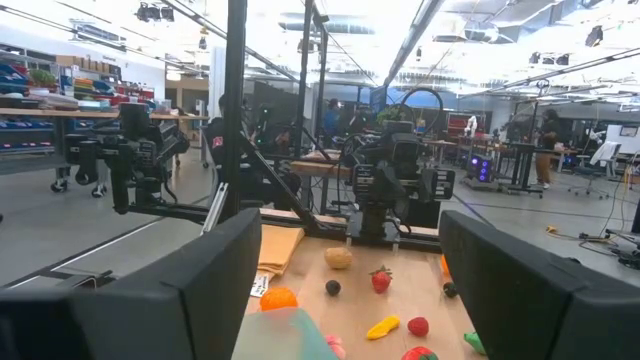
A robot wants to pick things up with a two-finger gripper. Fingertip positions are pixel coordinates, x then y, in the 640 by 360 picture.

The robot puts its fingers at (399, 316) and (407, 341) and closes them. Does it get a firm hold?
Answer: No

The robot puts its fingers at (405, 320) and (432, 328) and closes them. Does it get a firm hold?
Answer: No

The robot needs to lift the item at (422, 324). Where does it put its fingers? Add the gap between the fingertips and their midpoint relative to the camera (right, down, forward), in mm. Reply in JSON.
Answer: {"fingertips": [[403, 325], [432, 333]], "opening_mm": 38, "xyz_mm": [136, 209, 441]}

